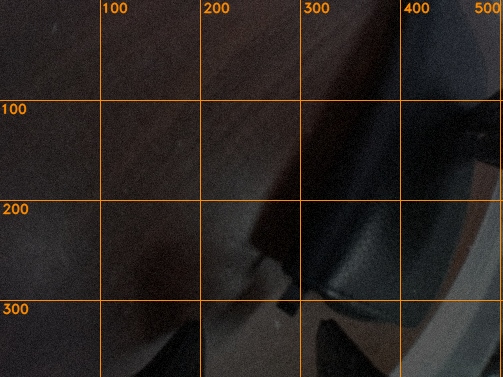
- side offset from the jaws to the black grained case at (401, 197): 5.8 centimetres to the right.
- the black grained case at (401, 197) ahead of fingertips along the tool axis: 2.7 centimetres.
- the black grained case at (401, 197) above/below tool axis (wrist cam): 4.6 centimetres up.
